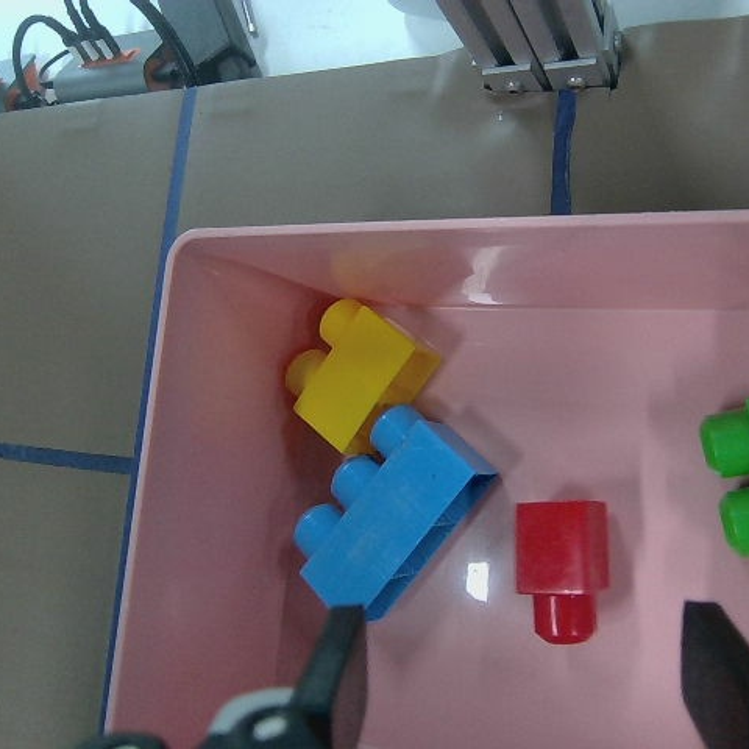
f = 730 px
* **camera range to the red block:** 301 mm
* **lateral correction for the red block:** right
